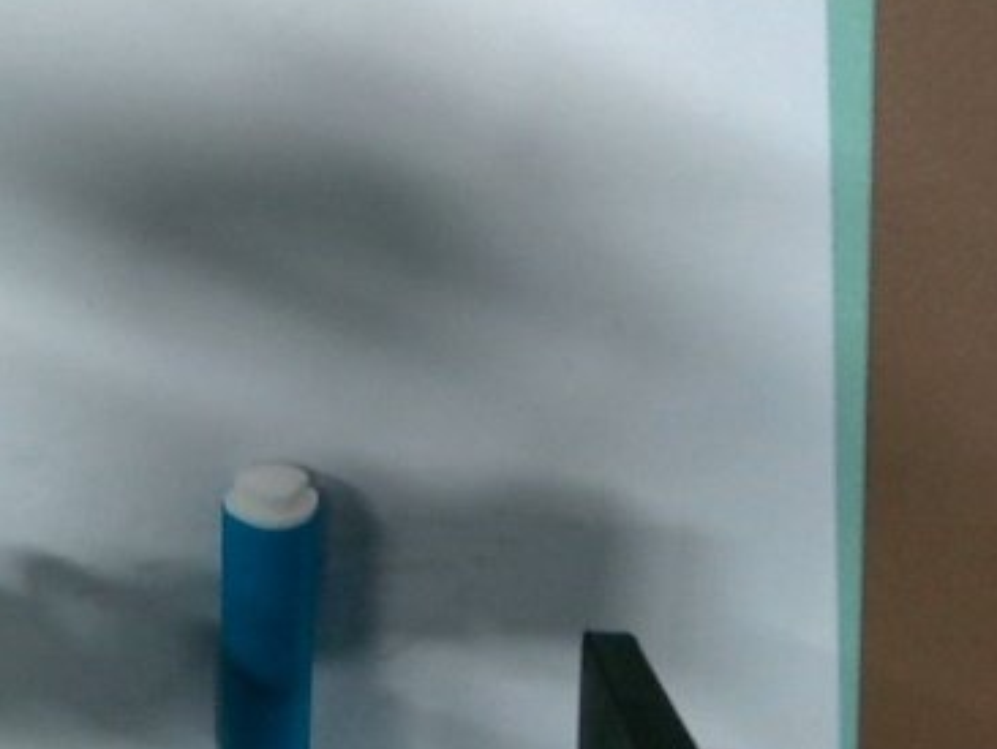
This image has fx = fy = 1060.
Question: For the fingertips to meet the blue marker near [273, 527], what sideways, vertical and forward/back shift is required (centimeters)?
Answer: Left by 0.1 centimeters / up by 1.9 centimeters / forward by 0.7 centimeters

